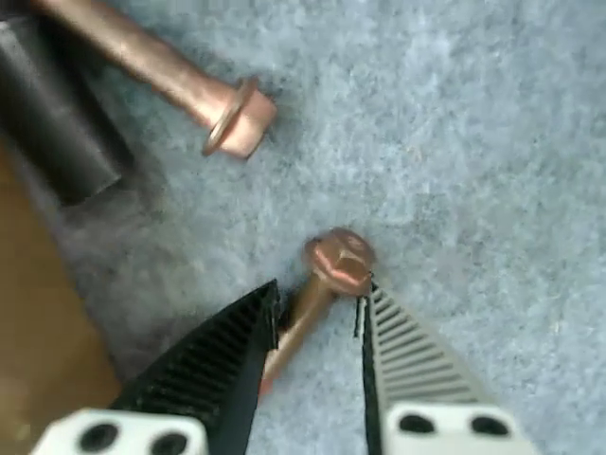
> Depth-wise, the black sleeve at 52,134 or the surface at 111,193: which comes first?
black sleeve at 52,134
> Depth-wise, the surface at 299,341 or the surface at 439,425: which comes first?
surface at 439,425
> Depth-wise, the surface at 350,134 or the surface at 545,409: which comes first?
surface at 350,134
